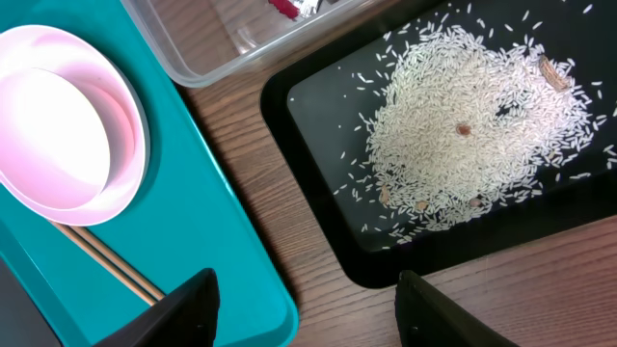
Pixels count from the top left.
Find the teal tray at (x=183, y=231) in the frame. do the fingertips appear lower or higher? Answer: The fingertips are lower in the frame.
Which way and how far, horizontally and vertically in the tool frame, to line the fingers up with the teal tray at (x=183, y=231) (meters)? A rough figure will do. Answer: It's 0.13 meters to the left and 0.12 meters down in the gripper's frame.
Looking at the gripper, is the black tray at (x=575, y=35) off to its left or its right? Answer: The black tray at (x=575, y=35)? right.
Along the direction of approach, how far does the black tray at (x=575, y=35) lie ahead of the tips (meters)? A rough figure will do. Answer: 0.17 meters ahead.
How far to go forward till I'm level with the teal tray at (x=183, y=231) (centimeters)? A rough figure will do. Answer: 19 centimeters from the fingertips.
